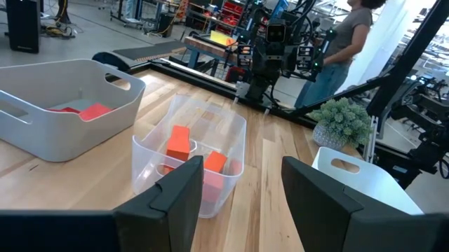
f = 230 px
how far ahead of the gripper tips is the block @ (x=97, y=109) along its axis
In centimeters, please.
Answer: It's 25.7 centimeters.
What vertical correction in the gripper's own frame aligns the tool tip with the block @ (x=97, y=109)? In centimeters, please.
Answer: Shift 4.1 centimeters down.
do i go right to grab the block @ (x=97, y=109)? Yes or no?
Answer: no
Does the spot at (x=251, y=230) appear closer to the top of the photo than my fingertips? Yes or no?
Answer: No.
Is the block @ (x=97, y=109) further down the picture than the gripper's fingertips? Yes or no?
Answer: No.
